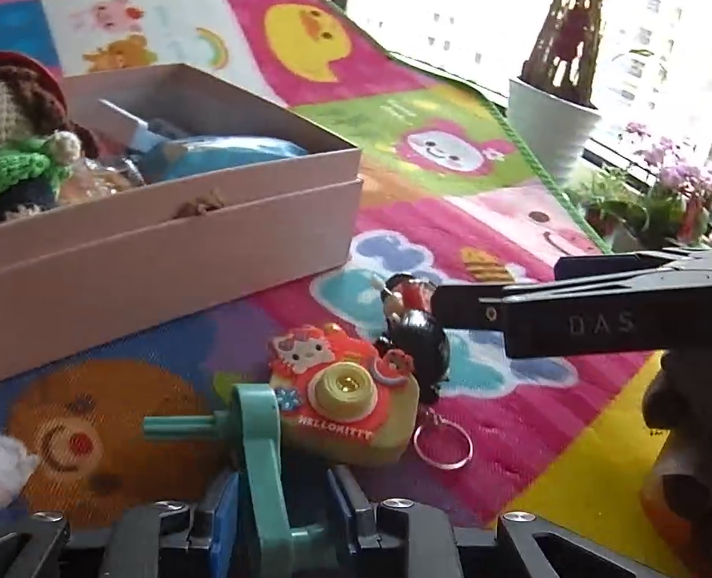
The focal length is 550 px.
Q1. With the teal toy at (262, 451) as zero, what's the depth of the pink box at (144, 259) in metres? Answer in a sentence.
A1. Measured from the camera, the pink box at (144, 259) sits behind the teal toy at (262, 451) by 0.078 meters.

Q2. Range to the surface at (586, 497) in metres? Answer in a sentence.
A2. The camera depth at the surface at (586, 497) is 0.204 meters.

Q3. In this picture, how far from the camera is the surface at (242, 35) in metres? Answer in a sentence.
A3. The distance between the lens and the surface at (242, 35) is 0.536 meters.

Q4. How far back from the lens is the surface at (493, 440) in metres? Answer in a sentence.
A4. From where the picture was taken, the surface at (493, 440) is about 0.220 meters away.

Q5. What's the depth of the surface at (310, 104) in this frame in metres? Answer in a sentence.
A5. The image puts the surface at (310, 104) at a depth of 0.535 meters.

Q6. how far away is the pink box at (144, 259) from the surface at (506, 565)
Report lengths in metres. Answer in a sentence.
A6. The vector from the surface at (506, 565) to the pink box at (144, 259) has a length of 0.179 meters.

